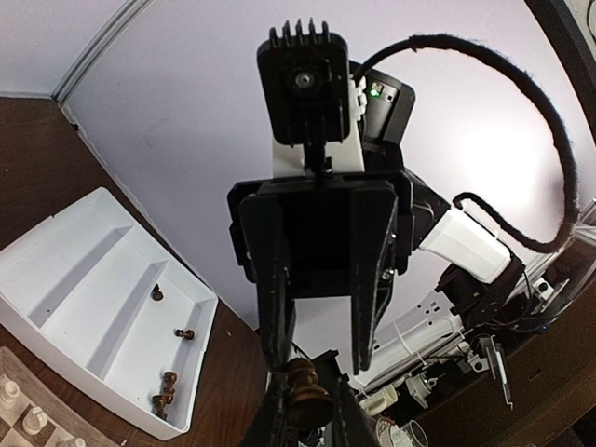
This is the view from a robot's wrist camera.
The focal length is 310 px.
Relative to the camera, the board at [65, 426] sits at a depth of 18 centimetres.
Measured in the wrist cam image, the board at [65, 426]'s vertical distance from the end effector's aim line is 14 centimetres down.
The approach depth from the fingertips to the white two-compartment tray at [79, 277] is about 20 centimetres.
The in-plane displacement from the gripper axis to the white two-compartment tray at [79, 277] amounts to 29 centimetres to the left and 10 centimetres down.
